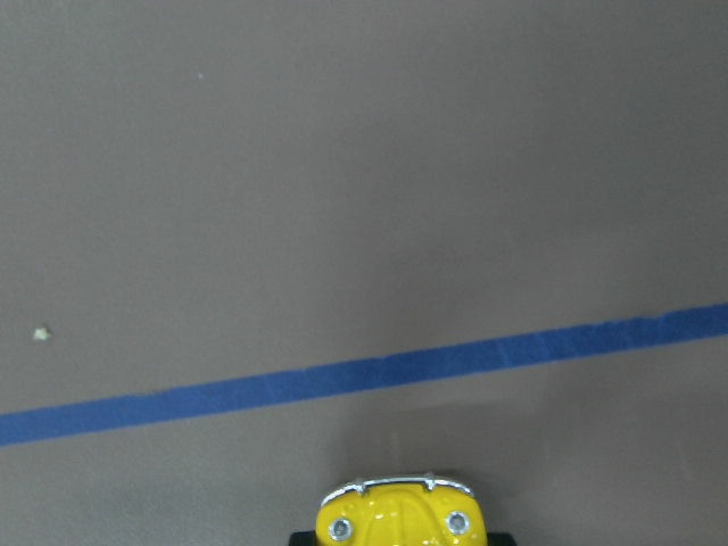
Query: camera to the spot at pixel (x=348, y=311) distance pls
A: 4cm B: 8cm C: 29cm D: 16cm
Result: D
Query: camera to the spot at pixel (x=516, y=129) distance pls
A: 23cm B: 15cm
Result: B
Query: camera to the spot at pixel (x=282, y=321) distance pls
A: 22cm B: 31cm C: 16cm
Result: C
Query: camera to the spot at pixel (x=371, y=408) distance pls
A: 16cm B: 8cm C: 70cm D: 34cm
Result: A
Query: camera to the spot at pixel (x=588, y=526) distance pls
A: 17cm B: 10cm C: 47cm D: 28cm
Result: A
